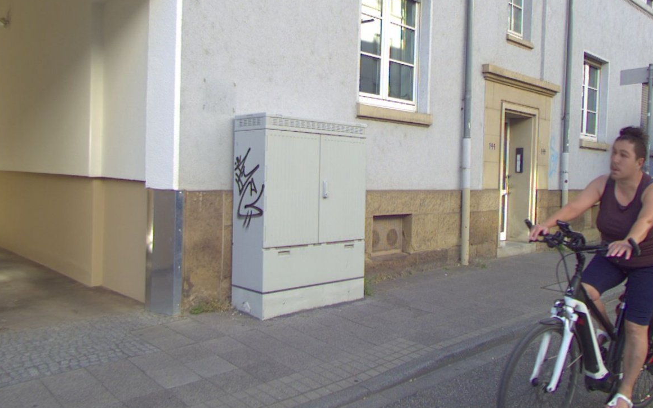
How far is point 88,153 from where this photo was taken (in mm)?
6117

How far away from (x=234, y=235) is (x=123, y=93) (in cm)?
190

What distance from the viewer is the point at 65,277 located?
6558 millimetres

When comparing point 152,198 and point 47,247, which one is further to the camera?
point 47,247

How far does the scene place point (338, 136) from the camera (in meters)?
5.71

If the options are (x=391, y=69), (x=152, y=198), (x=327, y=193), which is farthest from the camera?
(x=391, y=69)

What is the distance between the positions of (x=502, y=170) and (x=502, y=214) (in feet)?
2.31

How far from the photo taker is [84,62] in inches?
242

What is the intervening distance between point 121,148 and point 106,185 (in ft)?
2.26

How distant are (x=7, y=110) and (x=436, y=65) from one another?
21.1 ft

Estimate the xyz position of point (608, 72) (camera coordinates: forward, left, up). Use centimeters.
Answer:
(1249, -626, 282)

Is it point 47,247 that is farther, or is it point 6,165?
point 6,165

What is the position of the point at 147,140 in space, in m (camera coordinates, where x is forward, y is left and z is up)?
(5.24, 1.69, 0.58)

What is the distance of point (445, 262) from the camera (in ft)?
26.7

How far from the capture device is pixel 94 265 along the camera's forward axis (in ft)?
20.6

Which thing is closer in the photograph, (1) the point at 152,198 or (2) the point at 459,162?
(1) the point at 152,198

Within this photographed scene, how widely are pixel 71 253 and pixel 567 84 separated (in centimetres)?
921

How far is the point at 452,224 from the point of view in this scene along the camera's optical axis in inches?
324

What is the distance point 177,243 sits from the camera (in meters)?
5.05

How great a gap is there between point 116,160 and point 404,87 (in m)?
4.19

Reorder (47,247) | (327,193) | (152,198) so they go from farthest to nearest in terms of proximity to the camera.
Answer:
1. (47,247)
2. (327,193)
3. (152,198)

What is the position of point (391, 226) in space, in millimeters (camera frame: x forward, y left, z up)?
(7513, -867, -292)

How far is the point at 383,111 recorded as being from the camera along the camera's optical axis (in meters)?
6.95
